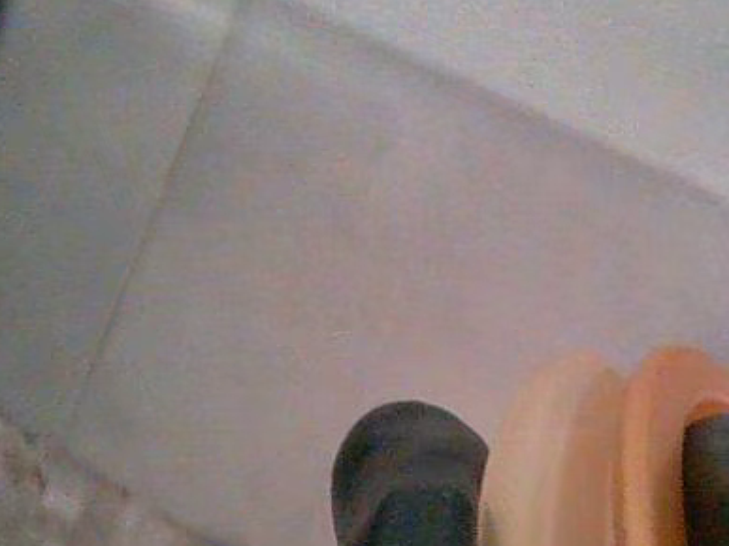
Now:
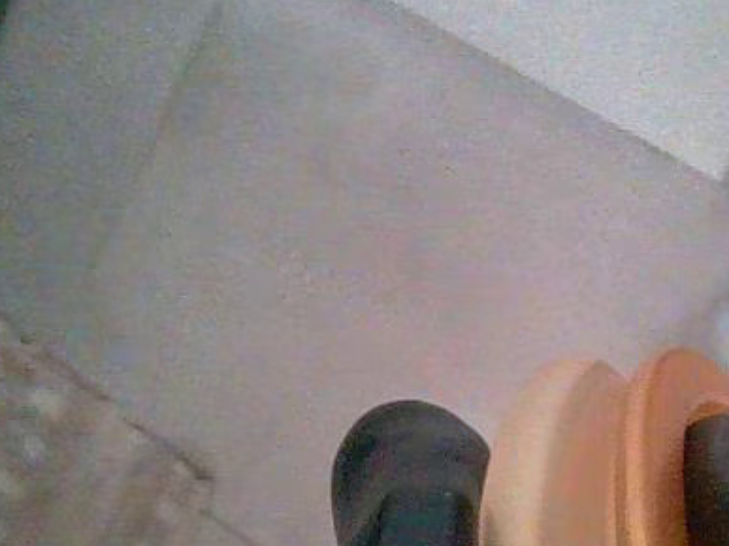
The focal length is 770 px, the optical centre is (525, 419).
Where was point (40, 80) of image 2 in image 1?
[22, 163]
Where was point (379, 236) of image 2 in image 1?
[411, 295]
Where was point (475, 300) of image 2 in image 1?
[520, 352]
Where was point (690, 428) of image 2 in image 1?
on the gripper
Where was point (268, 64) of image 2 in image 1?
[275, 128]
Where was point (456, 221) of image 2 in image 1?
[493, 273]
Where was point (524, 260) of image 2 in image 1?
[568, 307]
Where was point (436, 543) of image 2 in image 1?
on the gripper
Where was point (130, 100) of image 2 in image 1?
[126, 177]
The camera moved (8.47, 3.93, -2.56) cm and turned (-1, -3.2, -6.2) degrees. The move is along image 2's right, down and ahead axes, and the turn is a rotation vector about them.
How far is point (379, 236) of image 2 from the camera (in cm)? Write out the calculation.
In image 1: (411, 295)
Lens distortion: small
Without the rotation = (411, 295) rotated by (1, 3.2, 6.2) degrees = (469, 273)
Parallax in x = 469 - 379 = 90 px
Pixels from centre = 469 - 525 = -56 px
Depth = (focal length * move right - pixels from centre * move ahead) / parallax = (770 * 8.47 - (-56) * (-2.56)) / 90 = (6521.9 - 143.36) / 90 = 6378.54 / 90 = 70.9 cm
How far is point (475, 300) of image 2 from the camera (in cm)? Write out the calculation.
In image 1: (520, 352)
Lens distortion: small
Without the rotation = (520, 352) rotated by (1, 3.2, 6.2) degrees = (571, 341)
Parallax in x = 571 - 475 = 96 px
Pixels from centre = 571 - 525 = 46 px
Depth = (focal length * move right - pixels from centre * move ahead) / parallax = (770 * 8.47 - 46 * (-2.56)) / 96 = (6521.9 - (-117.76)) / 96 = 6639.66 / 96 = 69.2 cm
